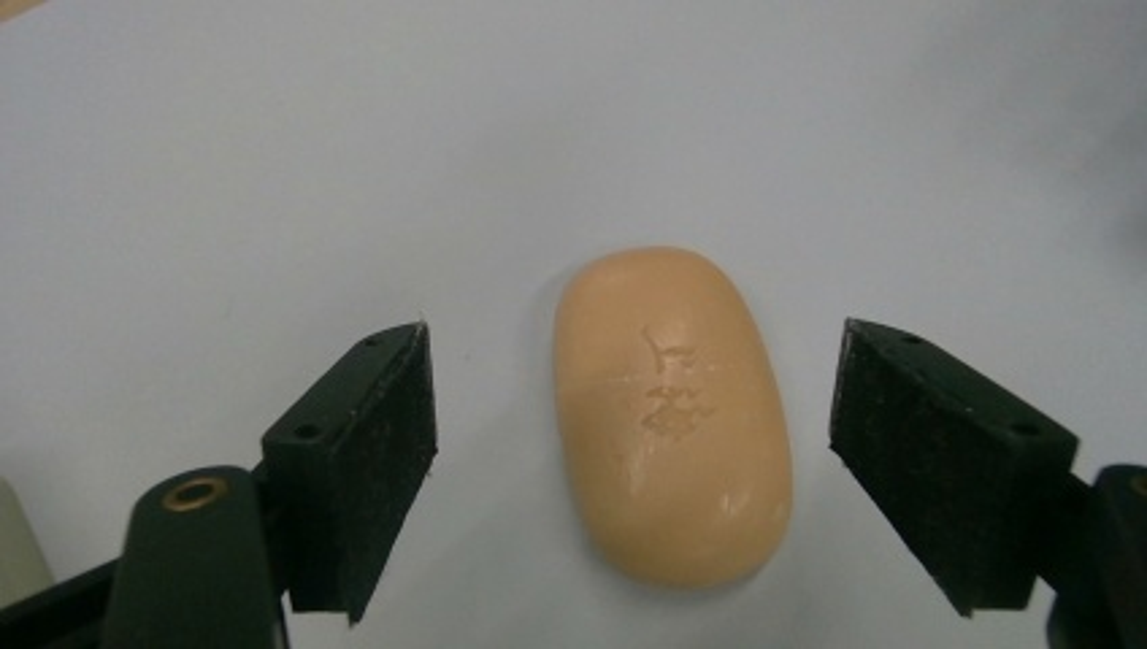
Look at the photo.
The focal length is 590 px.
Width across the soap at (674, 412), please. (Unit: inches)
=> approximately 2.2 in
